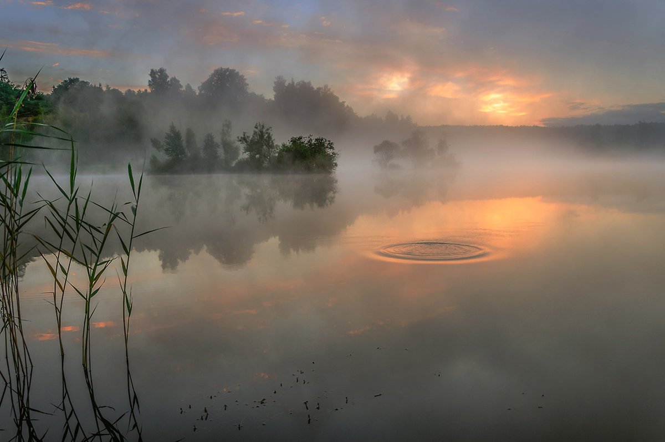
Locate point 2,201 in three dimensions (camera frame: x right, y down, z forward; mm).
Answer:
(-3303, -200, 4887)

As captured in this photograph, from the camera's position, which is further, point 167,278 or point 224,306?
point 167,278

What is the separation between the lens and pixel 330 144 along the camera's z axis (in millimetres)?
49688

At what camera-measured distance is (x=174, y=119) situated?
7462 centimetres

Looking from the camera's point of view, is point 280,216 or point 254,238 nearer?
point 254,238

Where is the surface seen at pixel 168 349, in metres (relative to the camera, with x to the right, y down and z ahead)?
(-1.90, 1.49, 5.67)

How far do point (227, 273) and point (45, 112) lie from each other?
50343mm

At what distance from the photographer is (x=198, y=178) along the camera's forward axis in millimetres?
46188

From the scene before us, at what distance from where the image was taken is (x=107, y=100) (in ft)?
221

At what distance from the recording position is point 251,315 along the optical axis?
6805 mm

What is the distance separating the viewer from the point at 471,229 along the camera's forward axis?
14008mm

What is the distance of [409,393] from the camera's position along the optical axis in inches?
178

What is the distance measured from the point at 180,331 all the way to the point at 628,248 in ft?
33.8

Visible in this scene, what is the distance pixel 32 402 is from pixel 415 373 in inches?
144

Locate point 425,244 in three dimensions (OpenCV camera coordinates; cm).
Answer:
(223, 57, 1173)

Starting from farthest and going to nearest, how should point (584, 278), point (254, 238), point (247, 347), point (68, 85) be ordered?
1. point (68, 85)
2. point (254, 238)
3. point (584, 278)
4. point (247, 347)

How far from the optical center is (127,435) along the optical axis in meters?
4.04

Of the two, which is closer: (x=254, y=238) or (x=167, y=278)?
(x=167, y=278)

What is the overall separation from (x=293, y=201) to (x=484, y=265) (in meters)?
14.3

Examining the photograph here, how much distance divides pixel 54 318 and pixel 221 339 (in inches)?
107

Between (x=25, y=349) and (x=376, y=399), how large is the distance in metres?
3.52

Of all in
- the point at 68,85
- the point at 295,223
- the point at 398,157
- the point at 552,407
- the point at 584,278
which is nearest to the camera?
the point at 552,407

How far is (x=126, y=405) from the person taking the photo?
447 centimetres
